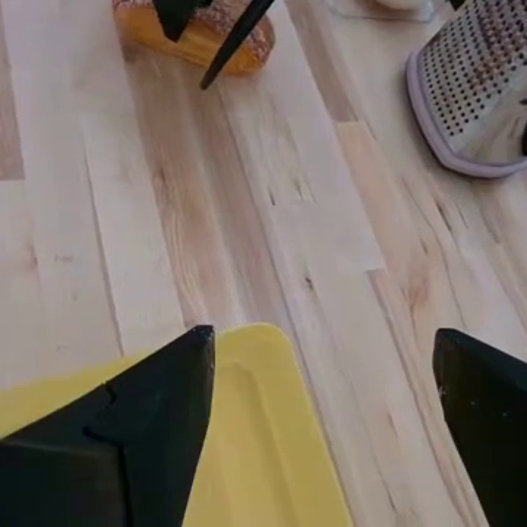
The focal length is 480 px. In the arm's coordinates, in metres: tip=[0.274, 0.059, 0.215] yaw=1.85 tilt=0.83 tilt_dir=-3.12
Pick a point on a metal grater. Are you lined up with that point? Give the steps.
Metal grater: at (491, 50)
Going straight down, the gripper lands at: (202, 438)
Error right in the image ≈ 0.205 m
Error up in the image ≈ 0.300 m
Image right, in the arm's axes = (cos(yaw), sin(yaw)) = (cos(1.85), sin(1.85)) = (-0.276, 0.961)
Image up, in the arm's axes = (-sin(yaw), cos(yaw)) = (-0.961, -0.276)
Move = error right × image right + error up × image up = 0.205 × (-0.276, 0.961) + 0.300 × (-0.961, -0.276) = (-0.345, 0.114) m
Target = tip + move = (0.274, 0.059) + (-0.345, 0.114) = (-0.071, 0.173) m
Length of the move = √((-0.345)² + 0.114²) = 0.363 m
Lined up (within 0.02 m)? 0.363 ≥ 0.02, so no
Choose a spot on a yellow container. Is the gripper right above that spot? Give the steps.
Yellow container: at (267, 483)
Going straight down, the gripper lands at: (202, 438)
Error right in the image ≈ 0.044 m
Error up in the image ≈ -0.026 m
Image right, in the arm's axes = (cos(yaw), sin(yaw)) = (cos(1.85), sin(1.85)) = (-0.276, 0.961)
Image up, in the arm's axes = (-sin(yaw), cos(yaw)) = (-0.961, -0.276)
Move = error right × image right + error up × image up = 0.044 × (-0.276, 0.961) + (-0.026) × (-0.961, -0.276) = (0.013, 0.049) m
Target = tip + move = (0.274, 0.059) + (0.013, 0.049) = (0.287, 0.108) m
Length of the move = √(0.013² + 0.049²) = 0.051 m
Lined up (within 0.02 m)? 0.051 ≥ 0.02, so no
